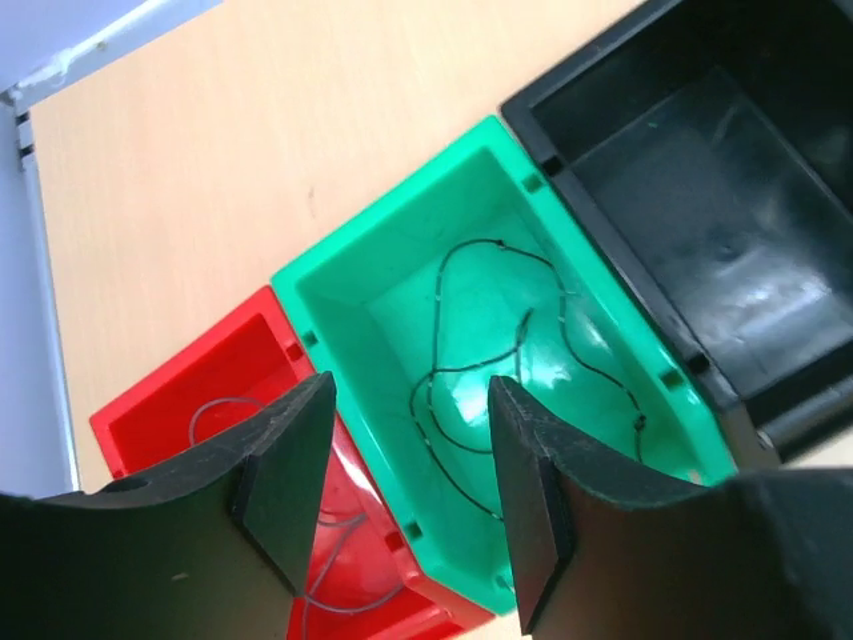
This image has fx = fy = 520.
What distance along the pointing axis separates the jaws from the green bin @ (400, 200)? Tell me briefly. I'd say 0.098 m.
Q: how far are the fingertips from the red bin @ (173, 414)? Tell me briefly. Around 0.178 m, I'd say.
How far is the black bin @ (693, 147) from the end of the gripper fingers? Tell me briefly. Approximately 0.202 m.
